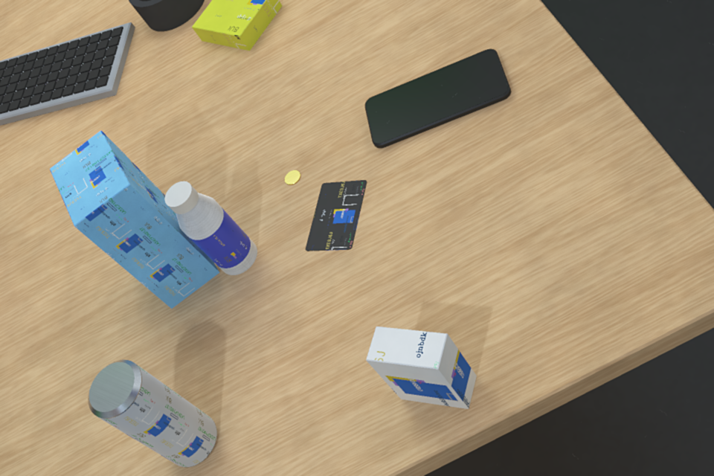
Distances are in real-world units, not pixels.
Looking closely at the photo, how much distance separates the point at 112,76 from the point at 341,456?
0.671 metres

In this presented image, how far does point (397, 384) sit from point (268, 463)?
0.149m

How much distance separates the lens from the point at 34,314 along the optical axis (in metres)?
1.022

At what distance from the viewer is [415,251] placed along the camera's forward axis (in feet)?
2.810

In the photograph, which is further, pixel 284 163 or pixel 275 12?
pixel 275 12

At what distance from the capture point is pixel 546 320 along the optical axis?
76.2 cm

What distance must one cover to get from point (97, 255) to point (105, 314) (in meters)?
0.089

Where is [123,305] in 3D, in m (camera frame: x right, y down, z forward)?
(-0.259, 0.075, 0.973)

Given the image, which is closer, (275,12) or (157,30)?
(275,12)

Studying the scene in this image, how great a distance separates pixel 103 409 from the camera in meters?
0.727

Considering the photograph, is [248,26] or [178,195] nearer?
[178,195]

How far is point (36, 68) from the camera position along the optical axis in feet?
4.193

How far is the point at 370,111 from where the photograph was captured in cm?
97.1

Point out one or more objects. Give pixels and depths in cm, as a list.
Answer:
- phone (436, 98): 94.3 cm
- coin (292, 178): 97.3 cm

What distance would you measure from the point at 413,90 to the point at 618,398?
0.864m

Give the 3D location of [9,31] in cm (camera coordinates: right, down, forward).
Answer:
(-55.4, -32.9, 139.7)

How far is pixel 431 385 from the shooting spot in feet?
2.363

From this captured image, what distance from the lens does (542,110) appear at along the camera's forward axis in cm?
88.9
